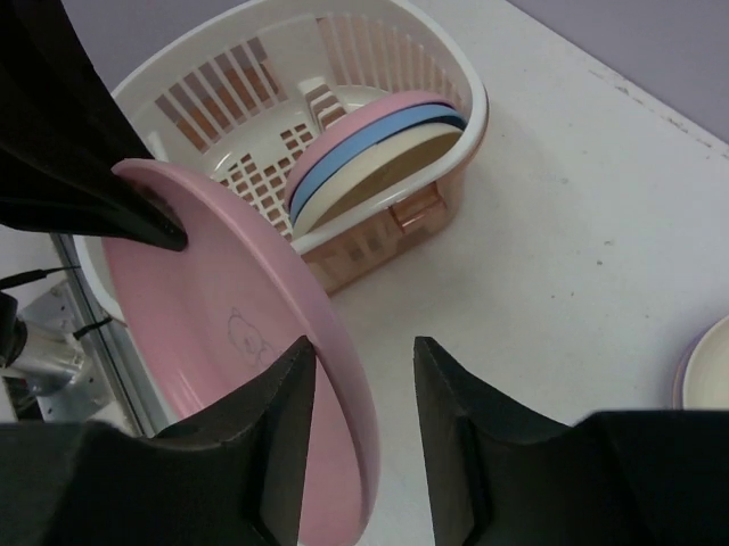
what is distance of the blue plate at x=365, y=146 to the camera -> 34.9 cm, roughly.
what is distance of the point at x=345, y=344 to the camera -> 14.9 cm, roughly.
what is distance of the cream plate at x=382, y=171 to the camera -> 34.5 cm, roughly.
